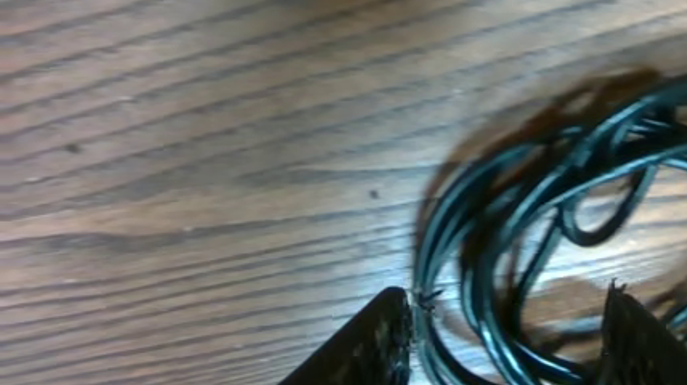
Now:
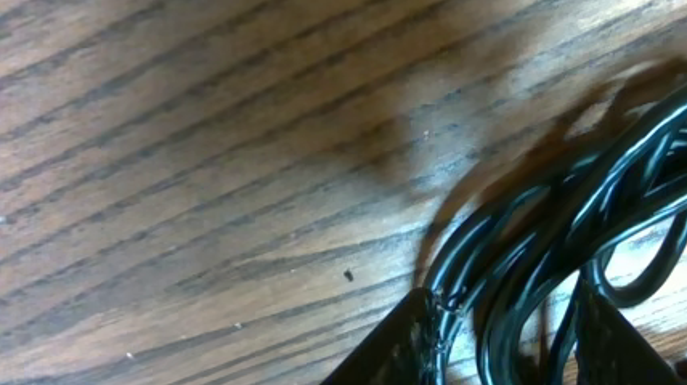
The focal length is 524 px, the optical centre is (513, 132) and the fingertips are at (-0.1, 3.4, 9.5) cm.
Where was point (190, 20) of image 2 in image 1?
out of view
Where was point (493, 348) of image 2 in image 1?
[476, 276]
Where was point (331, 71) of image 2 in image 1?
[398, 31]
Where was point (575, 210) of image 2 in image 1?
[560, 161]
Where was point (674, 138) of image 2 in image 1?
[639, 121]
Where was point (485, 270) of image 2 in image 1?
[482, 206]
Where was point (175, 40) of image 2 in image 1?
out of view
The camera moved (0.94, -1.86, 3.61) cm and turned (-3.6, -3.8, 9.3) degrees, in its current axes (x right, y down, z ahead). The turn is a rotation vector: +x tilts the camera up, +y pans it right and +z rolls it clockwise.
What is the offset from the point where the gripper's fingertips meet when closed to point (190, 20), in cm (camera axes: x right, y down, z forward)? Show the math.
Same point in image 1: out of view, so can't triangulate
Depth by eye ≈ 9.1 cm
Right of the camera = (x − centre x) × depth ÷ focal length = (190 − 513) × 9.1 ÷ 524 = -5.6 cm
Down from the camera = (y − centre y) × depth ÷ focal length = (20 − 132) × 9.1 ÷ 524 = -1.9 cm
From the fingertips = (right, down, depth) − fingertips = (-5.6, -1.9, 9.1) − (-0.1, 3.4, 9.5) = (-5.5, -5.3, -0.4) cm
Between the fingers? no
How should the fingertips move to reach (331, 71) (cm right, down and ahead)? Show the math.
Same point in image 1: (398, 31)
Lens distortion: small
With the camera's turn undone = (398, 31) rotated by (3.6, 3.8, -9.3) degrees = (415, 15)
Disparity in x = 415 − 331 = 84 px
Pixels from centre = 415 − 513 = -98 px
Depth = (focal length × move right − pixels from centre × move ahead) ÷ disparity = (524 × 0.94 − (-98) × 3.61) ÷ 84 = (492.56 − (-353.78)) ÷ 84 = 846.34 ÷ 84 = 10.1 cm
Right of the camera = (x − centre x) × depth ÷ focal length = (331 − 513) × 10.1 ÷ 524 = -3.5 cm
Down from the camera = (y − centre y) × depth ÷ focal length = (71 − 132) × 10.1 ÷ 524 = -1.2 cm
From the fingertips = (right, down, depth) − fingertips = (-3.5, -1.2, 10.1) − (-0.1, 3.4, 9.5) = (-3.4, -4.6, 0.6) cm
Between the fingers? no
